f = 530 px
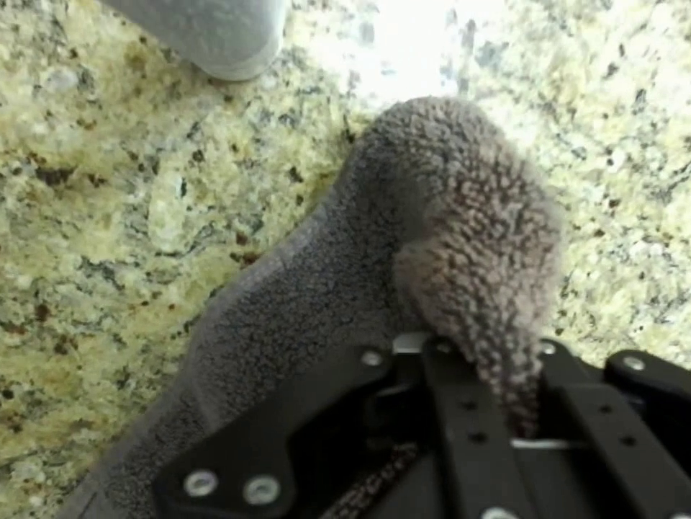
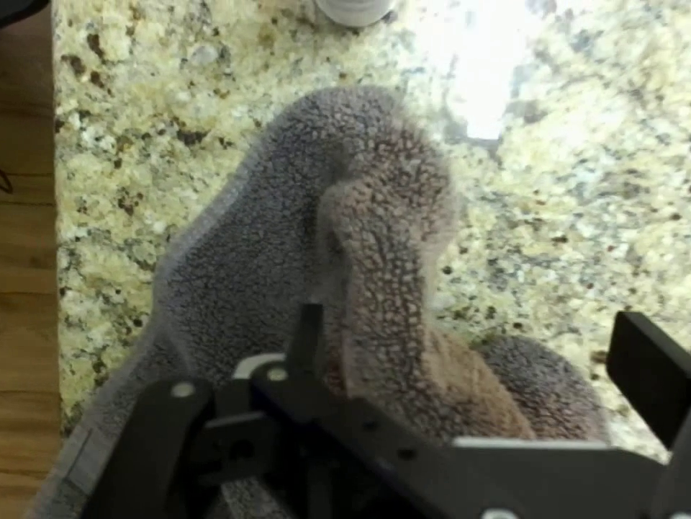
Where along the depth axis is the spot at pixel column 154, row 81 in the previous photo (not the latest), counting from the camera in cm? The depth is 20.0 centimetres.
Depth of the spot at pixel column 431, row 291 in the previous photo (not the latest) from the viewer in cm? Roughly 12.8 centimetres.
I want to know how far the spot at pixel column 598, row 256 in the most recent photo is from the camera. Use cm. That's 25.3 centimetres.
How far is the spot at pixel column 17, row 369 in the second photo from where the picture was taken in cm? About 120.7 centimetres.
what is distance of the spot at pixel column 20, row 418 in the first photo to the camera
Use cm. Its depth is about 22.6 centimetres.
